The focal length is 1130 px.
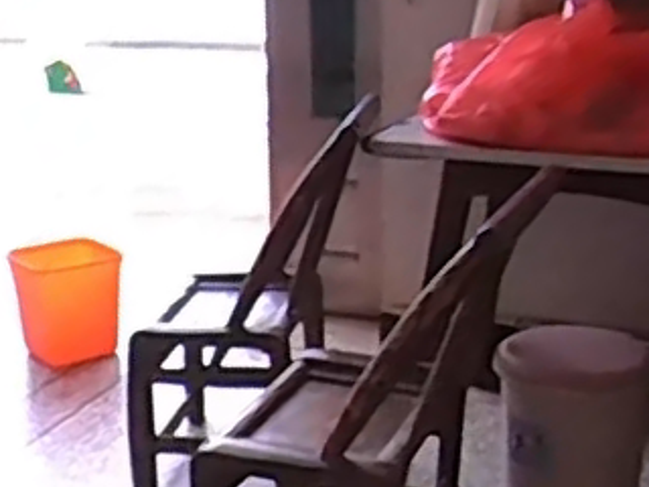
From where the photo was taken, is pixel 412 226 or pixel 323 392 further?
pixel 412 226

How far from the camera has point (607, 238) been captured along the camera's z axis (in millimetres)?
2059

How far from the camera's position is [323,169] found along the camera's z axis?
1920 millimetres

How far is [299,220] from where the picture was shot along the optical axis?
2021 mm

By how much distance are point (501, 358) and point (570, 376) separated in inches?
4.40

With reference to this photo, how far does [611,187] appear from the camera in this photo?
1.643 metres

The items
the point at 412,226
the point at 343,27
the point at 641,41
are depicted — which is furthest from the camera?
the point at 343,27

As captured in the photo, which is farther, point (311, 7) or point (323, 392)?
point (311, 7)

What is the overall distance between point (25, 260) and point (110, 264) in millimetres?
216

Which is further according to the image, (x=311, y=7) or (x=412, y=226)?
(x=311, y=7)

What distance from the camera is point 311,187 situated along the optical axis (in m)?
1.952

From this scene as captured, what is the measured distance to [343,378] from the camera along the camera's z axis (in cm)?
179.5

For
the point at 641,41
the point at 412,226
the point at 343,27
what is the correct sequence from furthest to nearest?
the point at 343,27, the point at 412,226, the point at 641,41

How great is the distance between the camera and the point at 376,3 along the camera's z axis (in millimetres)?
2703

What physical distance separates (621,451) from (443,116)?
61.1 centimetres

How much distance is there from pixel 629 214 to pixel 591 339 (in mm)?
224

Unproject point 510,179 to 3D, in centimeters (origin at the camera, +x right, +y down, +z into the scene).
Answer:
(31.7, -10.9, 193.2)

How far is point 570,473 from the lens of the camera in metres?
1.761

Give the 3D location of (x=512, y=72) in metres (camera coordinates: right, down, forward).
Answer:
(0.288, -0.264, 1.738)

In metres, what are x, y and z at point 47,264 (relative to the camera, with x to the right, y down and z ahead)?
(-0.674, 0.051, 2.747)

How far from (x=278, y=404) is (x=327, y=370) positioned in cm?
9.7

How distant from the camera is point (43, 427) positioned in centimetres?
253.1

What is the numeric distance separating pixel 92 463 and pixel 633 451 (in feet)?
3.474
